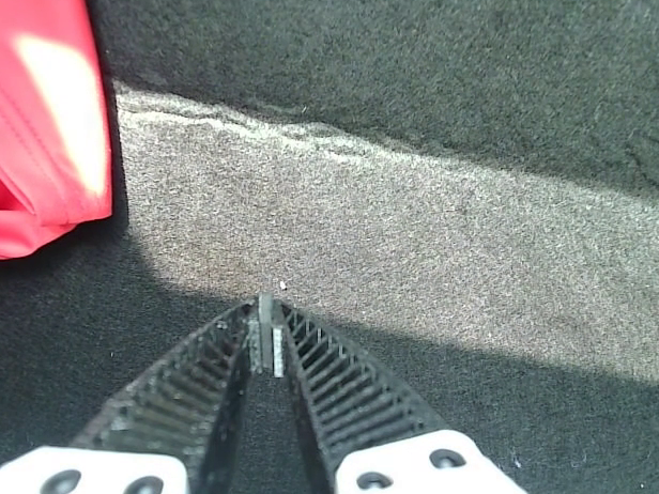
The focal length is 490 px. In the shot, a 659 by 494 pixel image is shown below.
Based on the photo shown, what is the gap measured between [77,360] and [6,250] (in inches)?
2.25

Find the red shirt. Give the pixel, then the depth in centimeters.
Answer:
(36, 133), 17.5 centimeters

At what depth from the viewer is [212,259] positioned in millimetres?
206

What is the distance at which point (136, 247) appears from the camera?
0.669ft

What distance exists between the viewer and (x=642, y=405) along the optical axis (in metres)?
0.232

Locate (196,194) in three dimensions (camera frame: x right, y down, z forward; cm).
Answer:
(-5.5, -2.2, 20.0)

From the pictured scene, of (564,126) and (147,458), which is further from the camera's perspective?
(564,126)

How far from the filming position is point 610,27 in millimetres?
194

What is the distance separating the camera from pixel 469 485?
0.242 ft

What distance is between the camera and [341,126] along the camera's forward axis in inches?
7.76

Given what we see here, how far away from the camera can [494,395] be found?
0.226m

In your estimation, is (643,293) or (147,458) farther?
(643,293)

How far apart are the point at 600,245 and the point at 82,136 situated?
0.216 metres

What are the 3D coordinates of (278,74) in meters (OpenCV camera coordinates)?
(-0.020, -0.068, 0.191)

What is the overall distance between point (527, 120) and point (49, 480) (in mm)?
197

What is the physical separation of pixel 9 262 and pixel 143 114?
0.087 meters

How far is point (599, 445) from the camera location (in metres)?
0.234
